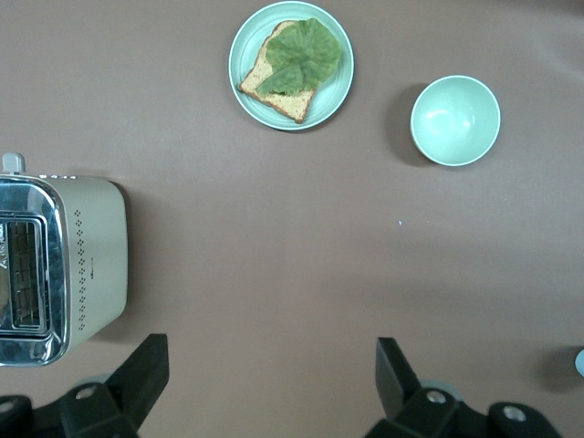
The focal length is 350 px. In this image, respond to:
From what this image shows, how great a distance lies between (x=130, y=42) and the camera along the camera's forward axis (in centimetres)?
58.6

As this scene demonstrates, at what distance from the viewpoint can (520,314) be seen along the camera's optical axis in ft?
2.020

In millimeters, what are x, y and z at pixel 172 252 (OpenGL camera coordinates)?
(-215, -52, -623)

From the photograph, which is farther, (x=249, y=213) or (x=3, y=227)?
(x=249, y=213)

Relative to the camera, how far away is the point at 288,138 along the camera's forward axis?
1.953 ft

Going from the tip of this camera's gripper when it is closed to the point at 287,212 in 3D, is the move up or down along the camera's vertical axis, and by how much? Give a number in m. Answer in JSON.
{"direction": "up", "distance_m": 0.081}

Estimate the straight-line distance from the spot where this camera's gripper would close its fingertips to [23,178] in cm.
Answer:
44.9

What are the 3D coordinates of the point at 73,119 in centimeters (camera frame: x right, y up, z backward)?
(-38.0, 17.8, -60.2)

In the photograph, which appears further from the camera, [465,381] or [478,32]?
[465,381]

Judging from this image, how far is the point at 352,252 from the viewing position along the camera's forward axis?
2.011ft

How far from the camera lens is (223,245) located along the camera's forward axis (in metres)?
0.619

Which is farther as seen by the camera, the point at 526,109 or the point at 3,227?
the point at 526,109

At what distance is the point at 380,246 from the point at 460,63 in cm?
32.9

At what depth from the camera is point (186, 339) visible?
0.639 meters

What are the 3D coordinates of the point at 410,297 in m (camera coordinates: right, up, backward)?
(0.202, -0.131, -0.618)

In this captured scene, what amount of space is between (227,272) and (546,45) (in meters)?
0.647

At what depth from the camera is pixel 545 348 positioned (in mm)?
620

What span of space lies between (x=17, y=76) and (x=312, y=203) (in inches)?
21.46

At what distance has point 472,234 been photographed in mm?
603

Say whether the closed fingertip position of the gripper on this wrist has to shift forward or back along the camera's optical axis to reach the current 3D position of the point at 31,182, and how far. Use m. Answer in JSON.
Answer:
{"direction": "forward", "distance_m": 0.277}

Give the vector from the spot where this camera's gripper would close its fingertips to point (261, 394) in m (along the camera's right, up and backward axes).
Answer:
(-0.051, -0.253, -0.482)

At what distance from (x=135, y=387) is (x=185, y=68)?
0.576 meters

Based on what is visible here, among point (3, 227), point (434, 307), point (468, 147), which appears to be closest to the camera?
point (3, 227)

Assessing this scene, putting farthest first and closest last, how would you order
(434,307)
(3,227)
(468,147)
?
(434,307), (468,147), (3,227)

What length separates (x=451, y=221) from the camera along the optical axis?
0.602 m

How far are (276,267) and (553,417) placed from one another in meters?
0.567

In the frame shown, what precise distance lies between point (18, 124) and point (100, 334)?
39.5cm
